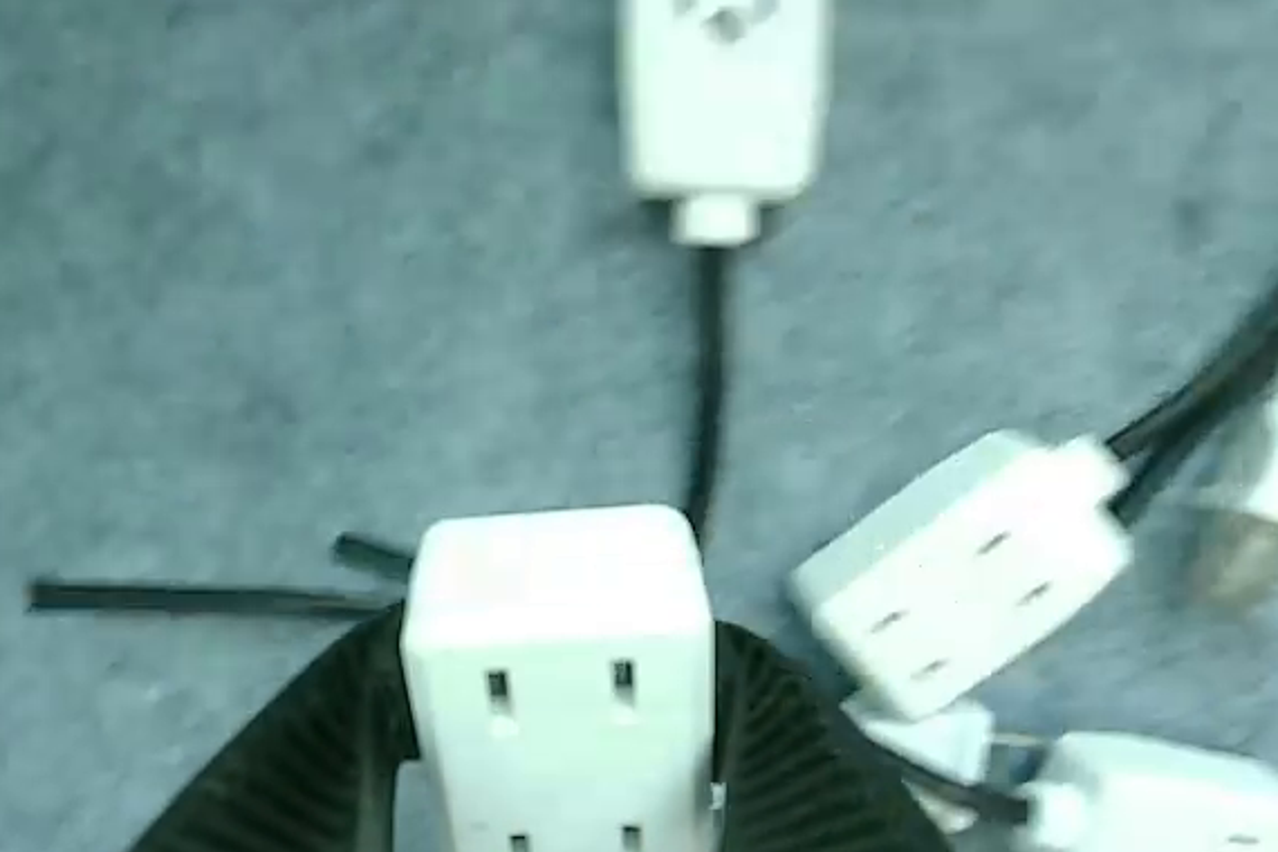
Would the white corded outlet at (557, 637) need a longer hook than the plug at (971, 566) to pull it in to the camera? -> No.
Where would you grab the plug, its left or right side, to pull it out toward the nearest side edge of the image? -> Right.
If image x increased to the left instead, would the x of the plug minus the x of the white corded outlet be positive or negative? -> Negative.
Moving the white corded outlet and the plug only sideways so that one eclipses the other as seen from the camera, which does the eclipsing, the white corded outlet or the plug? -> The white corded outlet.
